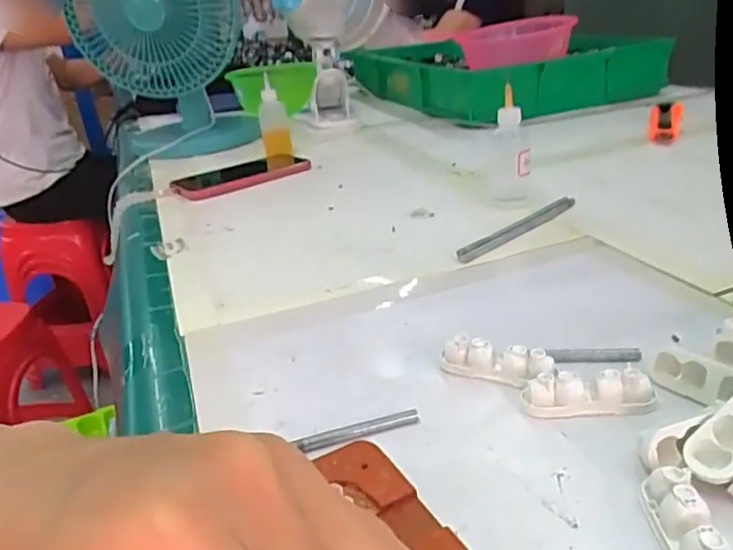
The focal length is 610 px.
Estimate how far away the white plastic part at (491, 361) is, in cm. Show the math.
Edges: (442, 349), (553, 369)
Actual span ≈ 6.0 cm
Apparent span = √((553 − 442)² + (369 − 349)²) = 113 px
Distance = focal length × actual span / apparent span = 610 × 6.0 / 113 = 32.4 cm
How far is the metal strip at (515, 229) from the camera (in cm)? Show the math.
Edges: (457, 259), (574, 199)
Actual span ≈ 10.9 cm
Apparent span = √((574 − 457)² + (259 − 199)²) = 131 px
Distance = focal length × actual span / apparent span = 610 × 10.9 / 131 = 50.8 cm
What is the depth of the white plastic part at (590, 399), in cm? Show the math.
Edges: (520, 396), (654, 388)
Actual span ≈ 6.4 cm
Apparent span = √((654 − 520)² + (396 − 388)²) = 134 px
Distance = focal length × actual span / apparent span = 610 × 6.4 / 134 = 29.1 cm
